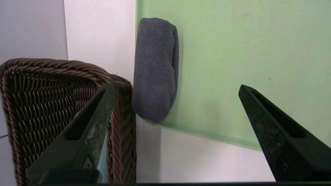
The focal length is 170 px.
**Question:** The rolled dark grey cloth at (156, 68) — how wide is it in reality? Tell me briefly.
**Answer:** I'd put it at 2.3 inches.

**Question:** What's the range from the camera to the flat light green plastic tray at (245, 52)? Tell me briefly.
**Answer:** Approximately 7.8 inches.

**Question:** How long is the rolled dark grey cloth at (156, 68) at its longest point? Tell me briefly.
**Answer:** Probably 5.0 inches.

